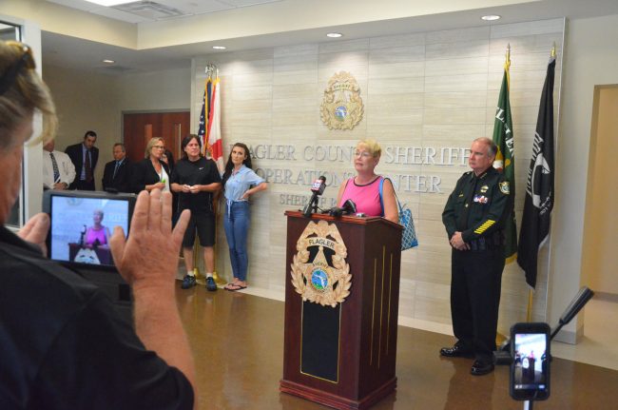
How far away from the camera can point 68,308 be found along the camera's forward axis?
0.74m

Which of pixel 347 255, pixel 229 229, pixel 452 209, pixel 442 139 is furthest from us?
pixel 229 229

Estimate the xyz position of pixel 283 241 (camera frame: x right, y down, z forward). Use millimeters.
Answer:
(-275, 394, 6055)

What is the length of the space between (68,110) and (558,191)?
6.91m

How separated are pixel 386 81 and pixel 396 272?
2.42 meters

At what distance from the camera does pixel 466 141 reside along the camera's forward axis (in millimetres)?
4914

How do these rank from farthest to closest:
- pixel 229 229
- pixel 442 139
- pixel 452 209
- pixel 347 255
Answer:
1. pixel 229 229
2. pixel 442 139
3. pixel 452 209
4. pixel 347 255

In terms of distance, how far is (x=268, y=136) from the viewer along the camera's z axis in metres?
6.16

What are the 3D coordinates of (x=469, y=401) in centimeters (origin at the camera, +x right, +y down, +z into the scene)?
(99, 122, 344)

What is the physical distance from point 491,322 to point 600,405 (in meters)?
0.86

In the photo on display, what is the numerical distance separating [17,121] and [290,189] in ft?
17.1

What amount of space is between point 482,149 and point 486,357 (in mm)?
1479

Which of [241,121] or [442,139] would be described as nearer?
[442,139]

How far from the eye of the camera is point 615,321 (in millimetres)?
5418

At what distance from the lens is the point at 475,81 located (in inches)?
192

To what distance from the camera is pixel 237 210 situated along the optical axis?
609 centimetres

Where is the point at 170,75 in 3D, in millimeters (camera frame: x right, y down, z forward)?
(-2006, -1875, 8055)

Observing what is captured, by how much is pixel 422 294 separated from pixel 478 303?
3.98ft

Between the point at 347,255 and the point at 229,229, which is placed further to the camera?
the point at 229,229

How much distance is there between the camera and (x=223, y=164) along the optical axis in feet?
21.2

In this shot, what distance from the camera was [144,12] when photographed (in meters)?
5.81

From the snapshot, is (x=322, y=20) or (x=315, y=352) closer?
(x=315, y=352)

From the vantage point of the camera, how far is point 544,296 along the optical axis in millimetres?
4648
